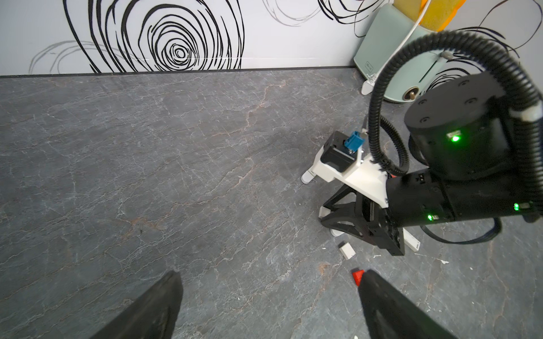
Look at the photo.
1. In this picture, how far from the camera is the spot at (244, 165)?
327 millimetres.
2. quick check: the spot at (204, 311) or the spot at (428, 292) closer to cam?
The spot at (204, 311).
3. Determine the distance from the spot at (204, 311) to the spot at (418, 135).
271 millimetres.
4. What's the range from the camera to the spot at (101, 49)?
354 millimetres.
